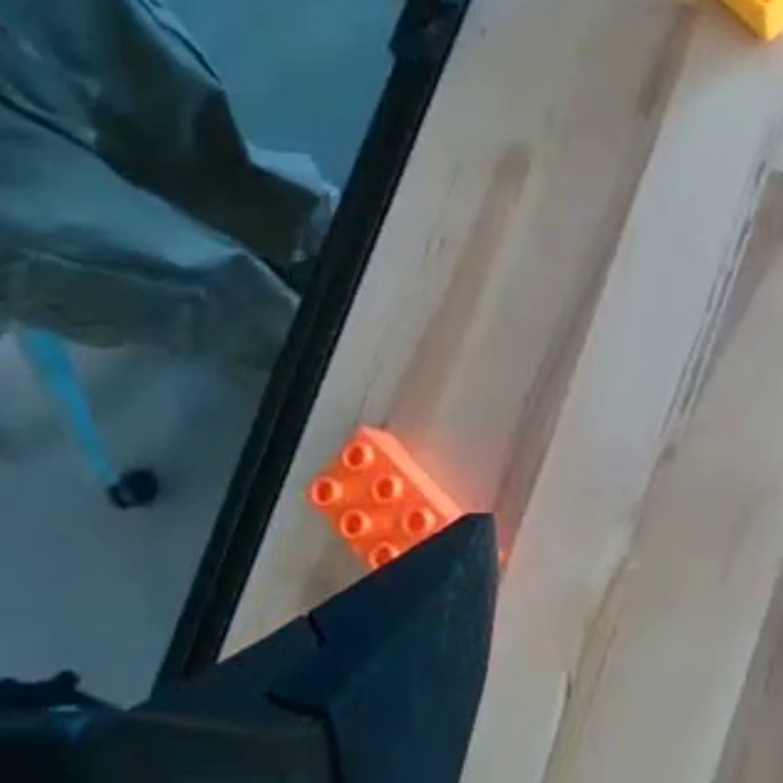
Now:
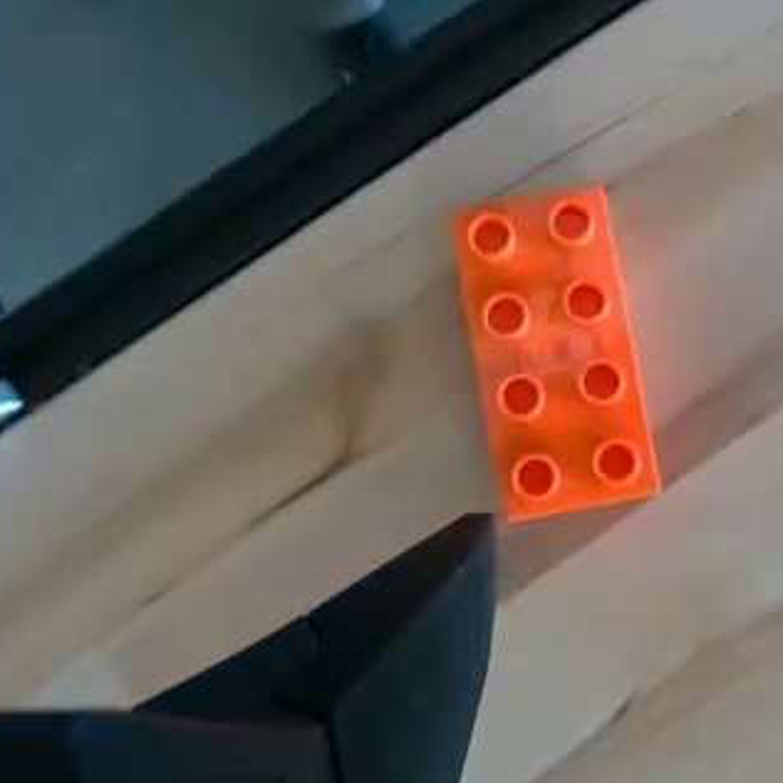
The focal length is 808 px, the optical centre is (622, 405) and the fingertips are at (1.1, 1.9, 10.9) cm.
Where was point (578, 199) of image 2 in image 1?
[354, 440]
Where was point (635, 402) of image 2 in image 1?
[441, 517]
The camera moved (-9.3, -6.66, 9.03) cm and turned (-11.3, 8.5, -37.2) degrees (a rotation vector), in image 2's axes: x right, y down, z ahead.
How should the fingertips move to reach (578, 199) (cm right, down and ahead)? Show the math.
Same point in image 1: (354, 440)
Lens distortion: small
With the camera's turn undone = (354, 440) rotated by (11.3, -8.5, 37.2) degrees = (300, 61)
Shift in x = 300 - 578 = -278 px
Pixels from centre = 300 - 622 = -322 px
Depth = (focal length · move right - pixels from centre · move ahead) / shift = (808 · (-9.3) - (-322) · 9.03) / (-278) = (-7514.4 - (-2907.66)) / (-278) = -4606.74 / (-278) = 16.6 cm
Right of the camera = (x - centre x) · depth / focal length = (578 - 622) · 16.6 / 808 = -0.9 cm
Down from the camera = (y - centre y) · depth / focal length = (199 - 405) · 16.6 / 808 = -4.2 cm
From the fingertips = (right, down, depth) - fingertips = (-0.9, -4.2, 16.6) - (1.1, 1.9, 10.9) = (-2.0, -6.1, 5.7) cm
Between the fingers? no
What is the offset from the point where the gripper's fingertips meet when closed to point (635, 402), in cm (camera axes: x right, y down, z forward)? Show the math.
Same point in image 1: (441, 517)
Lens distortion: small
With the camera's turn undone = (441, 517) rotated by (11.3, -8.5, 37.2) degrees = (334, 190)
Shift in x = 334 - 635 = -301 px
Pixels from centre = 334 - 622 = -288 px
Depth = (focal length · move right - pixels from centre · move ahead) / shift = (808 · (-9.3) - (-288) · 9.03) / (-301) = (-7514.4 - (-2600.64)) / (-301) = -4913.76 / (-301) = 16.3 cm
Right of the camera = (x - centre x) · depth / focal length = (635 - 622) · 16.3 / 808 = 0.3 cm
Down from the camera = (y - centre y) · depth / focal length = (402 - 405) · 16.3 / 808 = -0.1 cm
From the fingertips = (right, down, depth) - fingertips = (0.3, -0.1, 16.3) - (1.1, 1.9, 10.9) = (-0.8, -2.0, 5.4) cm
Between the fingers? no
